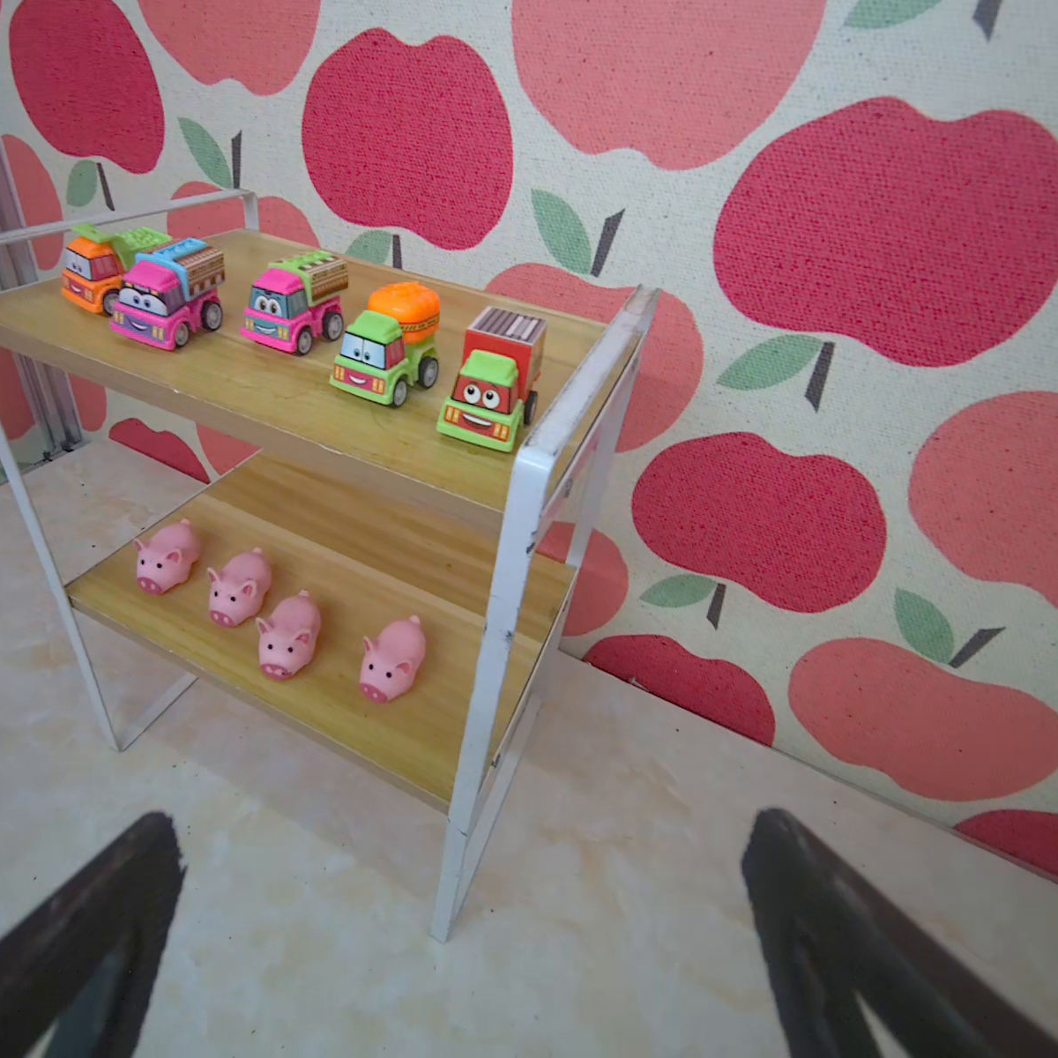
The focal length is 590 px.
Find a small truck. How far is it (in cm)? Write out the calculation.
Location: (486, 416)
Opposite edges: (477, 444), (520, 313)
Span in the image = √((520 − 477)² + (444 − 313)²) = 138 px
Physical span ≈ 5.2 cm
Depth = focal length × physical span ÷ span in the image = 590 × 5.2 ÷ 138 = 22.2 cm
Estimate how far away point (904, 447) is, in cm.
40.8
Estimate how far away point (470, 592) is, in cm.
41.4
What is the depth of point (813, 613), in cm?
48.8
